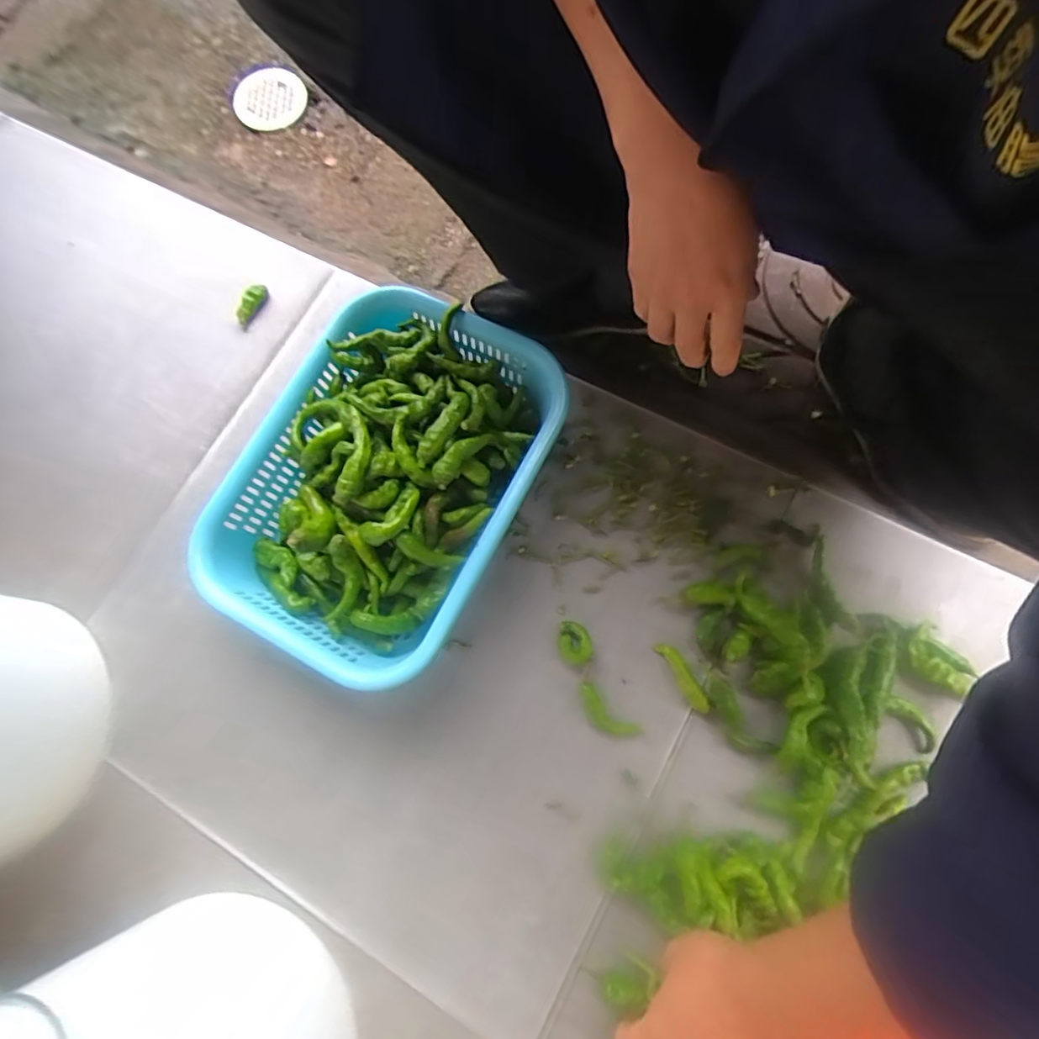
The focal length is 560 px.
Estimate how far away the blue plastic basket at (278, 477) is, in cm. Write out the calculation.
Opposite edges: (479, 316), (280, 650)
Real size ≈ 39.2 cm
Size in pixels = √((479 - 280)² + (650 - 316)²) = 389 px
Distance = focal length × real size / size in pixels = 560 × 39.2 / 389 = 56.4 cm
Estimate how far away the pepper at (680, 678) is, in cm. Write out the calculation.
Opposite edges: (662, 643), (705, 714)
Real size ≈ 8.0 cm
Size in pixels = √((705 - 662)² + (714 - 643)²) = 83 px
Distance = focal length × real size / size in pixels = 560 × 8.0 / 83 = 54.0 cm
